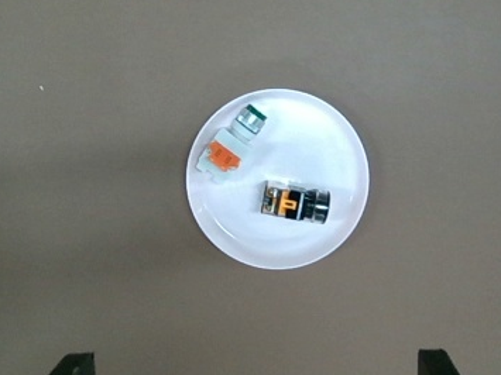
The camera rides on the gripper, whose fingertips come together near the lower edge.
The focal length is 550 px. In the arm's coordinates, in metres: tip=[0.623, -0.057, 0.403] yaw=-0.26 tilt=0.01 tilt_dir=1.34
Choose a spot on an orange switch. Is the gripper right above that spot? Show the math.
Orange switch: at (295, 202)
Going straight down, the gripper lands at: (278, 180)
Offset right in the picture ≈ 0.017 m
Offset up in the picture ≈ -0.018 m
Picture right, in the arm's axes = (cos(yaw), sin(yaw)) = (cos(-0.26), sin(-0.26)) = (0.966, -0.257)
Picture up, in the arm's axes = (-sin(yaw), cos(yaw)) = (0.257, 0.966)
Move = offset right * picture right + offset up * picture up = 0.017 * (0.966, -0.257) + (-0.018) * (0.257, 0.966) = (0.012, -0.022) m
Target = tip + move = (0.623, -0.057) + (0.012, -0.022) = (0.635, -0.079) m
Distance to move = sqrt(0.012^2 + (-0.022)^2) = 0.025 m
Lined up (within 0.02 m)? 0.025 >= 0.02, so no
